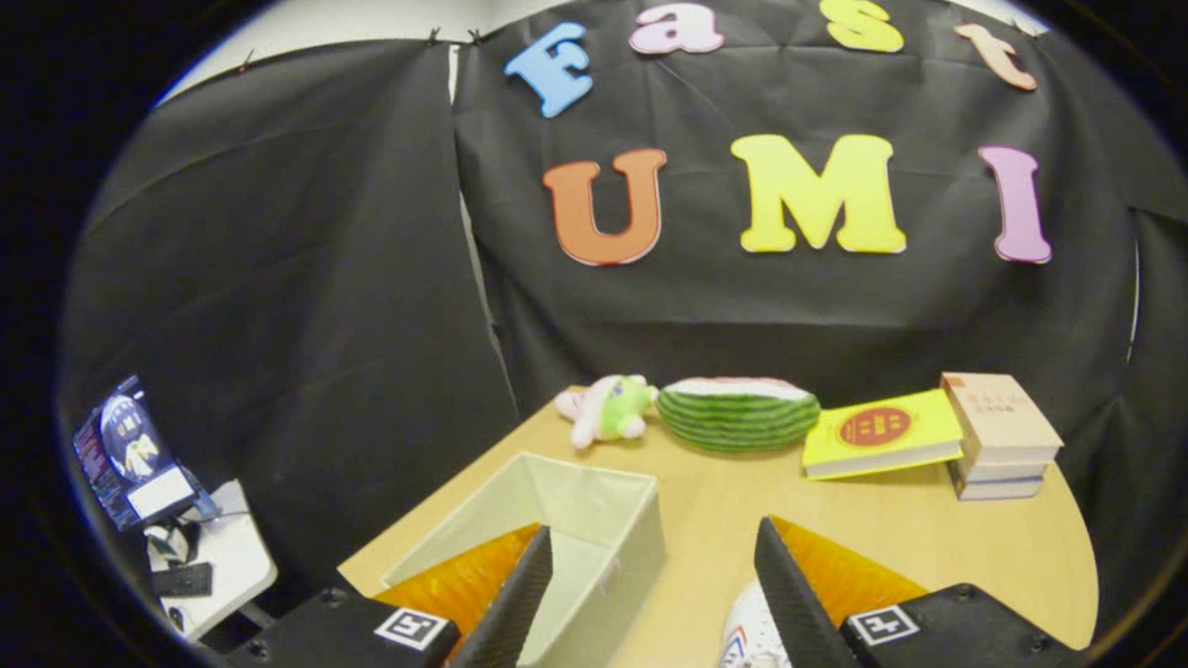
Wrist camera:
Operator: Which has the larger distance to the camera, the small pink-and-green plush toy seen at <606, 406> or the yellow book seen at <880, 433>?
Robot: The small pink-and-green plush toy.
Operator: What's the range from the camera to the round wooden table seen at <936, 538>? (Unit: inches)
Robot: 16.3 inches.
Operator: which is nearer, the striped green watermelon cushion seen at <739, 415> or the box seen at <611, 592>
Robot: The box.
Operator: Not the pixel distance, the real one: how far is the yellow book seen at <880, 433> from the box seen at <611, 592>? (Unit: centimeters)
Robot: 50.8 centimeters.
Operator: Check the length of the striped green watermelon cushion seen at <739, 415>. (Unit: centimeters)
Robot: 28.7 centimeters.
